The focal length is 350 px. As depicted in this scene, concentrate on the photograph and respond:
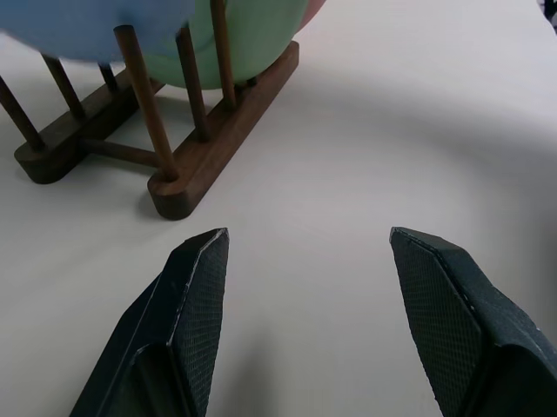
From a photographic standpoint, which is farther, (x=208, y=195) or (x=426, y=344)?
(x=208, y=195)

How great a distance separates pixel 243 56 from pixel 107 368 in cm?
20.8

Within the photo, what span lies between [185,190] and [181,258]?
11.6cm

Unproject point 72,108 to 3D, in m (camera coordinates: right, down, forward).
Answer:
(-0.144, -0.071, 0.236)

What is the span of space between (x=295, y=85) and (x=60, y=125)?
0.18 m

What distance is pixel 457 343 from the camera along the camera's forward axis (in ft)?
0.22

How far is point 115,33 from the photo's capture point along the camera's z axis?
0.13 meters

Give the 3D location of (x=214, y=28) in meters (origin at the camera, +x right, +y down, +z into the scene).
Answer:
(-0.038, -0.107, 0.199)

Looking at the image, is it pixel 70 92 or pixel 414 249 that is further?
pixel 70 92

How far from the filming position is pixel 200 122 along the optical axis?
206 mm

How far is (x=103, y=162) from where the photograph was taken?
0.763ft

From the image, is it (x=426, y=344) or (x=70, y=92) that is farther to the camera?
(x=70, y=92)

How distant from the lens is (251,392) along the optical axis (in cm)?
13.0

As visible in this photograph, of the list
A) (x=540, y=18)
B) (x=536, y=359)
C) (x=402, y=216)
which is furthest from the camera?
(x=540, y=18)

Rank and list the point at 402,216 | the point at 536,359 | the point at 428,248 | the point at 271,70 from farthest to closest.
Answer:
the point at 271,70 → the point at 402,216 → the point at 428,248 → the point at 536,359

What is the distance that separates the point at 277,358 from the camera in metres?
0.14

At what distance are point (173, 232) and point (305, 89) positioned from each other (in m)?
0.18

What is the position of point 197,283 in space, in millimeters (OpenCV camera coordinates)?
(-17, 16, 74)

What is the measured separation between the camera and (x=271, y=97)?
0.28 metres

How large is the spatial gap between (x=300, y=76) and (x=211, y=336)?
0.920ft

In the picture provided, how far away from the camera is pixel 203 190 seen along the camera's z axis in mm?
205

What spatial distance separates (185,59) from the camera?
179 mm

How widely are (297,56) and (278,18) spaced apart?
11.5 cm
